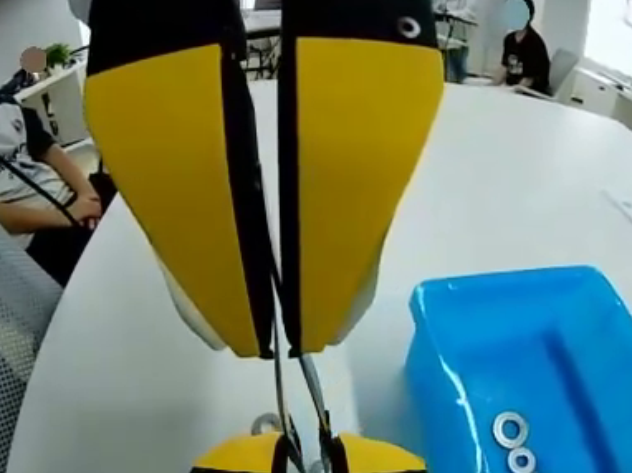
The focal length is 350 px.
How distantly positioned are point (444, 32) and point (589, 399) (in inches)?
89.67

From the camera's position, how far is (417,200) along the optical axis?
0.29 metres

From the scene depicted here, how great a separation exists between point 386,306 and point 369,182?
16.4cm

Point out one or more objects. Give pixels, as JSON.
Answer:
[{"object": "container", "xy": [609, 371]}, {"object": "tweezers", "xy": [282, 391]}]

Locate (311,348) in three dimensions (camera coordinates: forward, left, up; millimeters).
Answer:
(55, 1, -18)

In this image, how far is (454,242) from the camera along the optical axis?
249mm

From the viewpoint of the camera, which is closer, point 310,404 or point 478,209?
point 310,404

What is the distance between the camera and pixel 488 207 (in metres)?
0.29

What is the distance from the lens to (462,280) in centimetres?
14.3

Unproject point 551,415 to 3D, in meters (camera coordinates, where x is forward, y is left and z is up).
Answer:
(0.134, -0.125, -0.089)

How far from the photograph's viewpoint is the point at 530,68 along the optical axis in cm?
167.9

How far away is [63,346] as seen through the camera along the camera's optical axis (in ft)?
0.57

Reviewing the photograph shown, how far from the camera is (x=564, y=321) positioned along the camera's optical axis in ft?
0.54

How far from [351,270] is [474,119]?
0.53 meters

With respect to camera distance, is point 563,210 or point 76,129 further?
point 76,129

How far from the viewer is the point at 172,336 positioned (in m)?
0.18

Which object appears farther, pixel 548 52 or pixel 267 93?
pixel 548 52

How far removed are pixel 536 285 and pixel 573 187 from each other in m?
0.29
